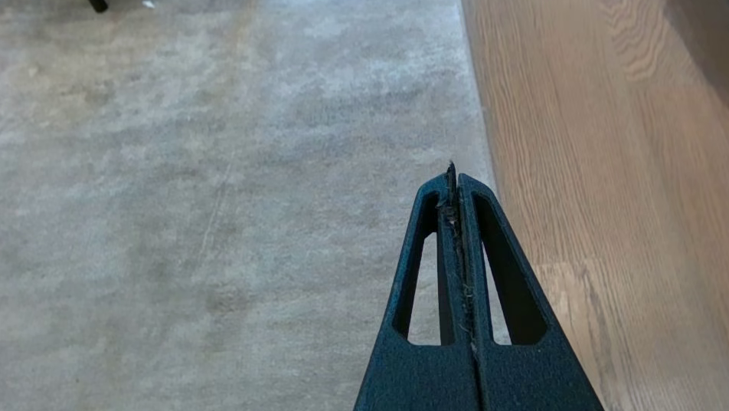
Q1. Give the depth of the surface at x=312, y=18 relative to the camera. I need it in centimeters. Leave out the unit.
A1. 102.6

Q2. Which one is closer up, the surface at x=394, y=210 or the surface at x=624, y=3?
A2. surface at x=394, y=210

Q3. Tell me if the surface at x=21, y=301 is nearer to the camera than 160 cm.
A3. Yes.

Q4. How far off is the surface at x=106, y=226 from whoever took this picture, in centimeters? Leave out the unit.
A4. 86.6

